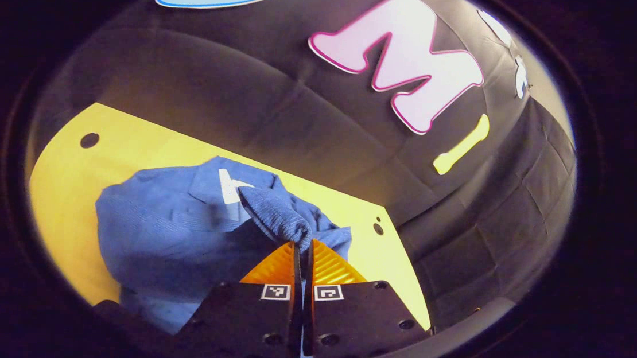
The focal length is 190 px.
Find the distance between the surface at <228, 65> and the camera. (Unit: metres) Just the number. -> 0.220
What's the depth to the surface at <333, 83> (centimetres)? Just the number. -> 28.1
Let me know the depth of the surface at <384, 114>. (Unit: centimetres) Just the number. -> 34.5
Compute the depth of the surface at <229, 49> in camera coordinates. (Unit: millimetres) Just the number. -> 195
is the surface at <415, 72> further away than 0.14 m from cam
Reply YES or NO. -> YES.
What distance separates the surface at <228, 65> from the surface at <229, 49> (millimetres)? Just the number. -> 35
